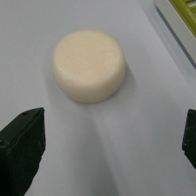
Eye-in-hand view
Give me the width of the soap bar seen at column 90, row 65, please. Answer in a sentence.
The physical width of the soap bar seen at column 90, row 65 comes out to 6.2cm.
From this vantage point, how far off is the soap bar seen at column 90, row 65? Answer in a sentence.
The soap bar seen at column 90, row 65 appears at a camera distance of 15.3cm.
